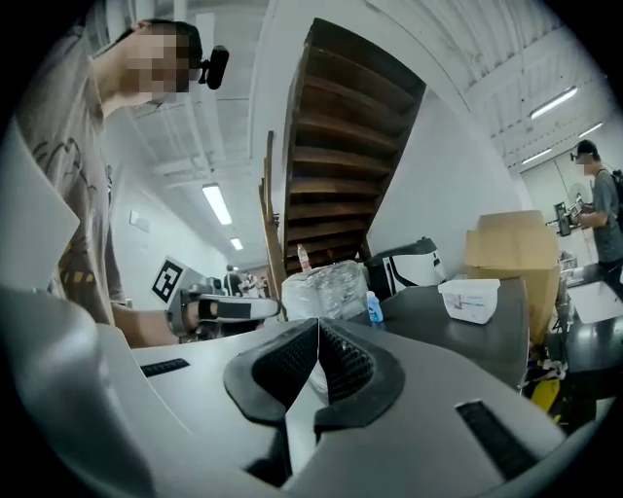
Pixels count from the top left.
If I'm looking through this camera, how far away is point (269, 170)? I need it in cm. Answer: approximately 135.1 cm
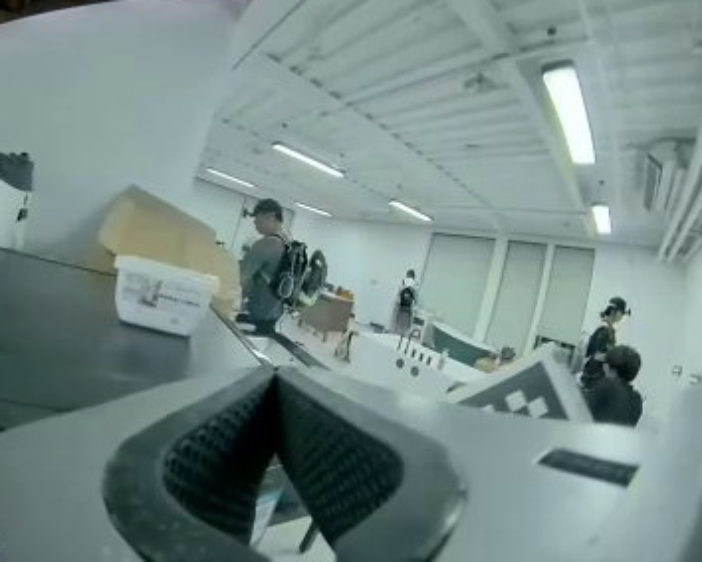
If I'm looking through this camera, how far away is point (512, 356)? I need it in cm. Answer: approximately 438.2 cm
